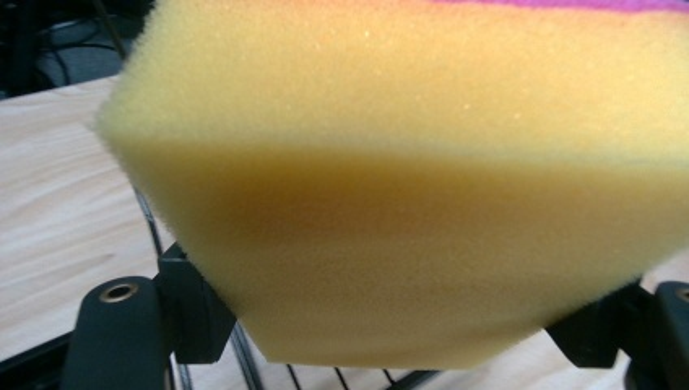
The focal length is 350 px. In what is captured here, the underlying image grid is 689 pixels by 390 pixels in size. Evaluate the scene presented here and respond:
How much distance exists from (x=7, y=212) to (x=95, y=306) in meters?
0.23

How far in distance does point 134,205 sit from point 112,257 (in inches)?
1.45

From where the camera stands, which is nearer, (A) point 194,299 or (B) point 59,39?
(A) point 194,299

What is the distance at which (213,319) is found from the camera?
7.7 cm

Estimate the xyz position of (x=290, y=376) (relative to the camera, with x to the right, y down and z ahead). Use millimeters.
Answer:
(-28, 93, 180)

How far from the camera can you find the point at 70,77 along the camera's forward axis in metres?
1.39

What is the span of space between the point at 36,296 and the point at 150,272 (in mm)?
59

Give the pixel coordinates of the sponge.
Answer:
[407, 186]

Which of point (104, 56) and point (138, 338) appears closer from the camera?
point (138, 338)

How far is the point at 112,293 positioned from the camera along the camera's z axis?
0.217ft

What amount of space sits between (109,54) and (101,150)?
1.59m

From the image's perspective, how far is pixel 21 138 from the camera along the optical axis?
0.26 meters

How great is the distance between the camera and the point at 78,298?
0.640 feet

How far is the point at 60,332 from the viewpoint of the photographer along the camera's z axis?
0.606 feet

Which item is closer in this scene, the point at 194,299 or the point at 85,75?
the point at 194,299

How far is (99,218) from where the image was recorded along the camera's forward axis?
0.22 m

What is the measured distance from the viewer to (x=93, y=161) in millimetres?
249

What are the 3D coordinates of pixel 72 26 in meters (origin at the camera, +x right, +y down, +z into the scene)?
(-1.231, -0.762, 1.581)
